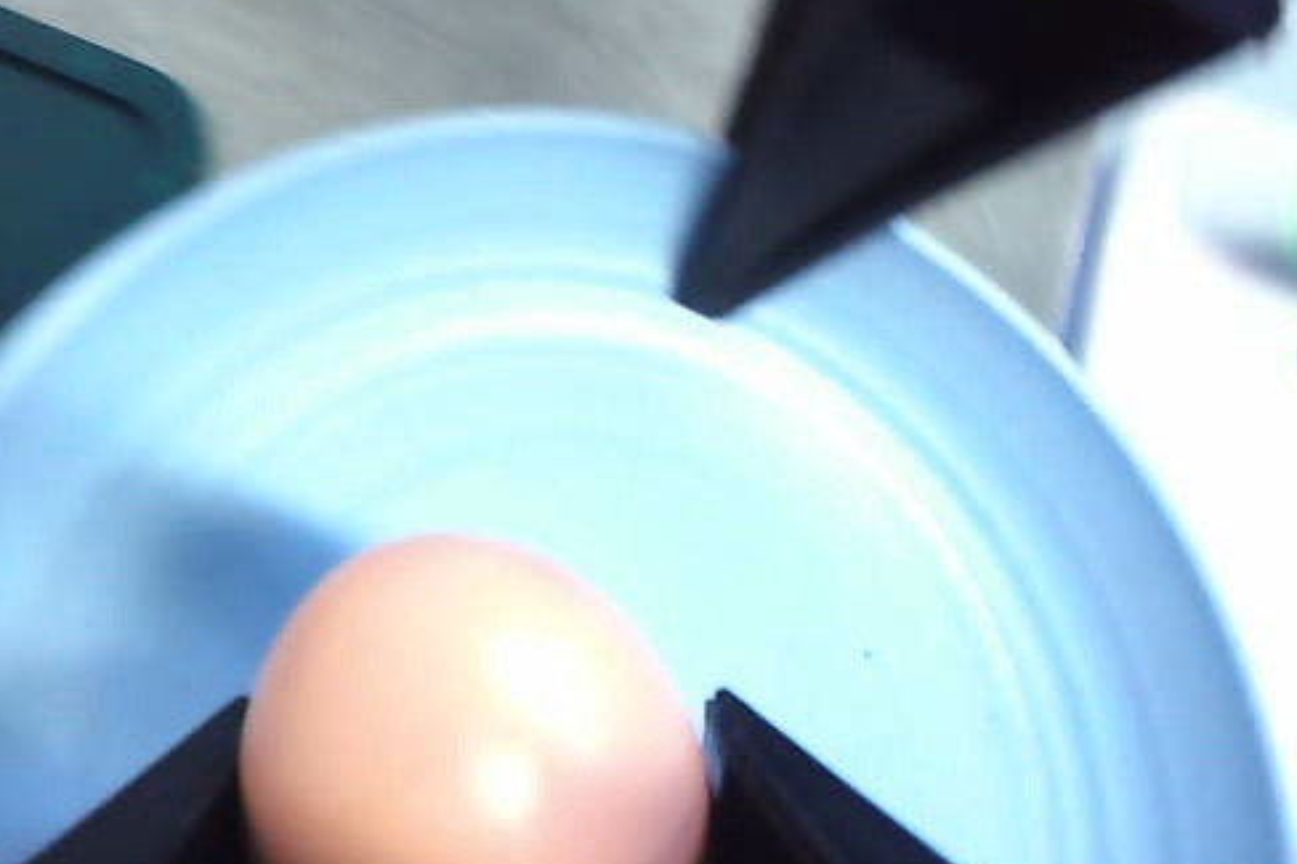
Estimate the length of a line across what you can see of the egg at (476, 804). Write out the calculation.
Real span ~ 4.1 cm
Edge pixels: (246, 809), (708, 799)
Apparent span = sqrt((708 - 246)**2 + (809 - 799)**2) = 462 px
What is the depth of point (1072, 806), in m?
0.195
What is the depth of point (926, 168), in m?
0.173
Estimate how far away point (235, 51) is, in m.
0.321
